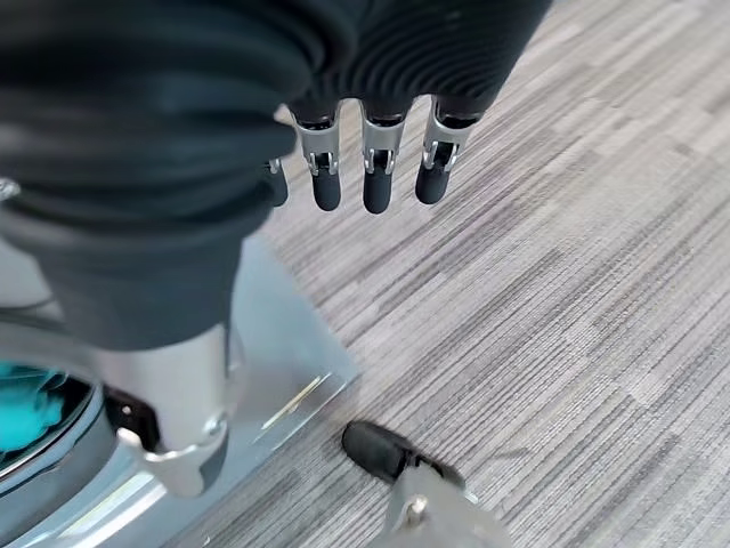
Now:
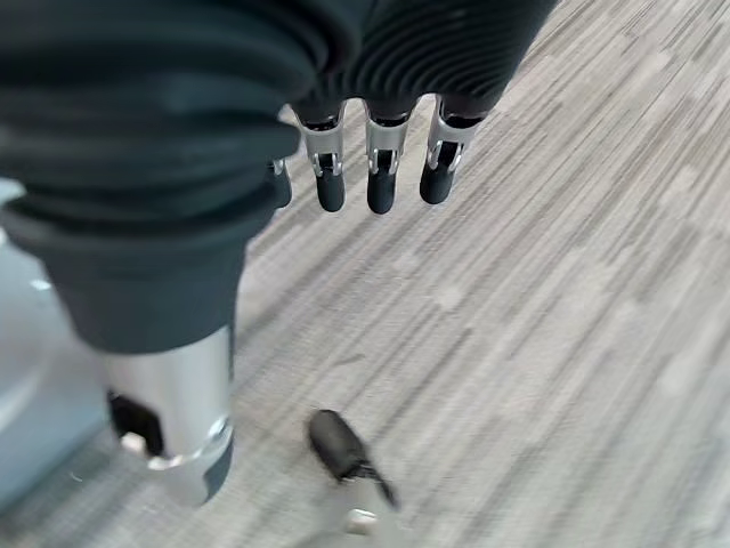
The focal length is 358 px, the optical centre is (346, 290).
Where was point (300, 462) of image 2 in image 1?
out of view
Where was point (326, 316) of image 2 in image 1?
[482, 394]
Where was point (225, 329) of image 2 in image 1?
on the gripper
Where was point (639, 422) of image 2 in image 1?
out of view
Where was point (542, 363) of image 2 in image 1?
out of view
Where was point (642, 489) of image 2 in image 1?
out of view
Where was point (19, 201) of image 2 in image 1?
on the gripper
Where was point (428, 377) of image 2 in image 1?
[618, 493]
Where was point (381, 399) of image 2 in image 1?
[555, 513]
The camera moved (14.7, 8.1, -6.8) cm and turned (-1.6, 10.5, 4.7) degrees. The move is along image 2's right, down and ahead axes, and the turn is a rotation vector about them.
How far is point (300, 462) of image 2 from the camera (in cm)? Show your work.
Match in image 1: out of view, so can't triangulate
Estimated depth ≈ 55.1 cm
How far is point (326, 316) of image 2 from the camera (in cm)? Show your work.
Match in image 1: (482, 394)
Lens distortion: small
With the camera's turn undone = (482, 394) rotated by (1.6, -10.5, -4.7) degrees = (417, 370)
Shift in x = 417 − 326 = 91 px
Pixels from centre = 417 − 346 = 71 px
Depth = (focal length × move right − pixels from centre × move ahead) ÷ shift = (358 × 14.7 − 71 × (-6.8)) ÷ 91 = (5262.6 − (-482.8)) ÷ 91 = 5745.4 ÷ 91 = 63.1 cm
